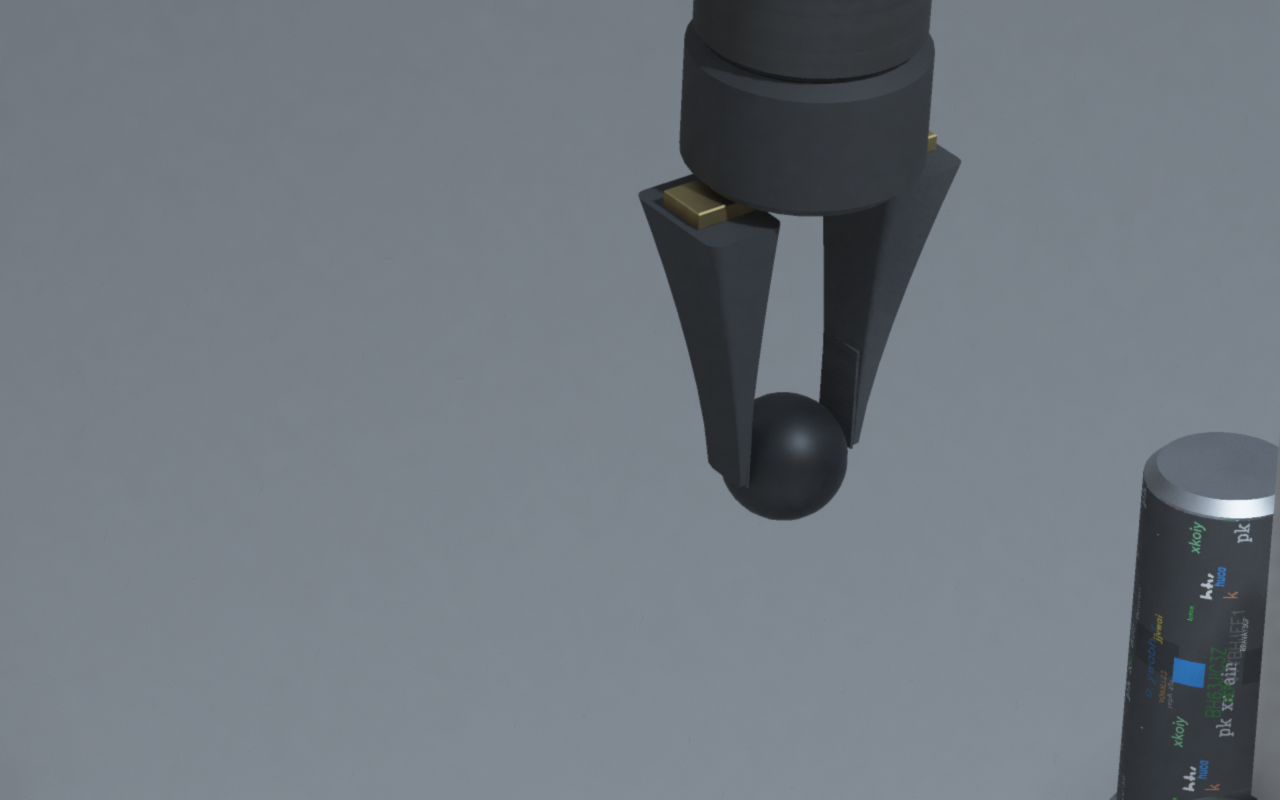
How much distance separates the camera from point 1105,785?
132.16 inches

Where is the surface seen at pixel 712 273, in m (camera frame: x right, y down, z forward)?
(0.023, -0.040, 1.593)

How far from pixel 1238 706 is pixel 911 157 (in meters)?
0.212

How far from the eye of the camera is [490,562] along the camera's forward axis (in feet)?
11.787

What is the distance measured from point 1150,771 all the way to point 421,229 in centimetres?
242.8

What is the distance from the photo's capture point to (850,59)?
1560 millimetres

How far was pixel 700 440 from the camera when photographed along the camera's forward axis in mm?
3756

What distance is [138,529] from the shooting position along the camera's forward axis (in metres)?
3.622

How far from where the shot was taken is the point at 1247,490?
5.290ft

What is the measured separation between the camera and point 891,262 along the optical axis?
5.390 ft

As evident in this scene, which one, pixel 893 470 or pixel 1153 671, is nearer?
pixel 1153 671

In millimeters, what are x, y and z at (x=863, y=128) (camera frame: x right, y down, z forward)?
(70, -84, 1572)

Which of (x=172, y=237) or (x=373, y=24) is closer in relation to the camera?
(x=172, y=237)

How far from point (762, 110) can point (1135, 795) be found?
10.76 inches

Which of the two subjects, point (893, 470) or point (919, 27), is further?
point (893, 470)

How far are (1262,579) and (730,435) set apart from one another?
178 mm

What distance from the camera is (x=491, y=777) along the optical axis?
334.8cm

